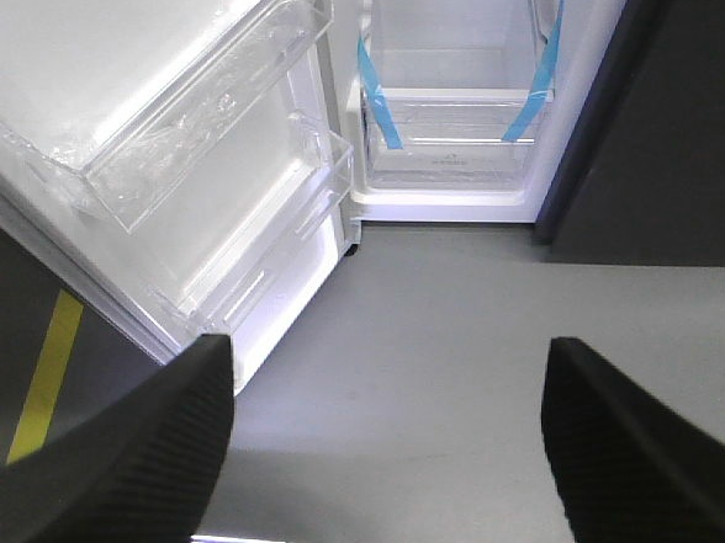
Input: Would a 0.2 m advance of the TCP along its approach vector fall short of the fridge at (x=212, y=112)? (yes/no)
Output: yes
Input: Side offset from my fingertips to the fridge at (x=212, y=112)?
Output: 0.141 m to the left
